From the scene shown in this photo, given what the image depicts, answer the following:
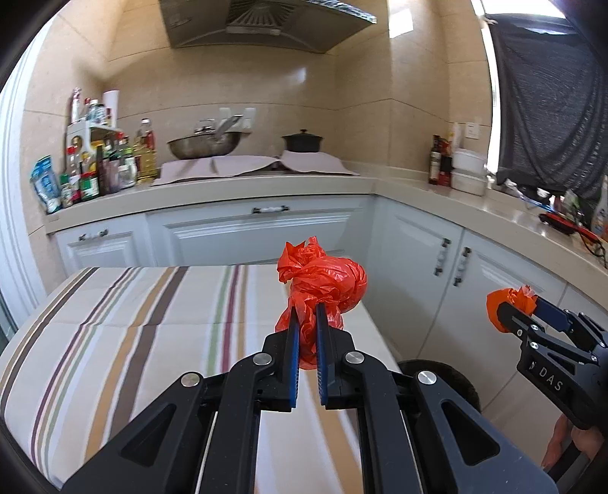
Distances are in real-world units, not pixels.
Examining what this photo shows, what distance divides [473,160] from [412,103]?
374mm

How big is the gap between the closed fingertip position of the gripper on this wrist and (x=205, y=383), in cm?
7.5

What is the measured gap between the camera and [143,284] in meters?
0.424

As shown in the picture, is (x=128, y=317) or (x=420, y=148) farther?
(x=420, y=148)

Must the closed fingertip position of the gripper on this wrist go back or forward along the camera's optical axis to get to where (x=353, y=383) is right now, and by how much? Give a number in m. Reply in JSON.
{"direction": "back", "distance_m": 0.062}

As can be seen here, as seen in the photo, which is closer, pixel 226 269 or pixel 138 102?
pixel 226 269

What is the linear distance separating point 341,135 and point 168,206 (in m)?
0.999

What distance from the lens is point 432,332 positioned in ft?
2.200

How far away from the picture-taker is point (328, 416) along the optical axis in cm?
21.1

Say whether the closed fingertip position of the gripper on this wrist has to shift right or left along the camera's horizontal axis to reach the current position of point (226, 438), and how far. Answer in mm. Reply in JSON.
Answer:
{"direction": "left", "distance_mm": 20}

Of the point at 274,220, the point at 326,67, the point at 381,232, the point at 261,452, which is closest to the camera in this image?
the point at 261,452

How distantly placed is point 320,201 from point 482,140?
0.898m

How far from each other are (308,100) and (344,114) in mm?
224

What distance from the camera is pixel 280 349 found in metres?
0.087

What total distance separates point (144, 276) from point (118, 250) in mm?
223

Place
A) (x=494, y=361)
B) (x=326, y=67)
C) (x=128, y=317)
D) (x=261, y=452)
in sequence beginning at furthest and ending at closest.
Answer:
(x=326, y=67), (x=494, y=361), (x=128, y=317), (x=261, y=452)

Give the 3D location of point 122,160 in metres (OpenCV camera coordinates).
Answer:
(-0.679, -0.348, 0.603)

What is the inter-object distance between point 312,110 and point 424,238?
3.146 feet

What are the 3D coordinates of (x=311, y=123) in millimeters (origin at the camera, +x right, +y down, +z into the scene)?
(24, -746, 1171)

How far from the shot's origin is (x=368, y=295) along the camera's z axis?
3.300ft

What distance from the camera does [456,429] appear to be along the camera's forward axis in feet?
0.148

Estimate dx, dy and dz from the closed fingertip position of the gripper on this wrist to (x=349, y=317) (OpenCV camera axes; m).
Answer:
(0.071, 0.069, 0.246)

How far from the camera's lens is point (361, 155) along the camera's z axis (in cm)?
105.6

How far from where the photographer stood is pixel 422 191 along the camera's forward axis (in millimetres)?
623

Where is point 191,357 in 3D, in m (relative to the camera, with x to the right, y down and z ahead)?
(-0.160, 0.141, 0.272)

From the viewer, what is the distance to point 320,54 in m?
0.996

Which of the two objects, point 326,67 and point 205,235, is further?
point 326,67
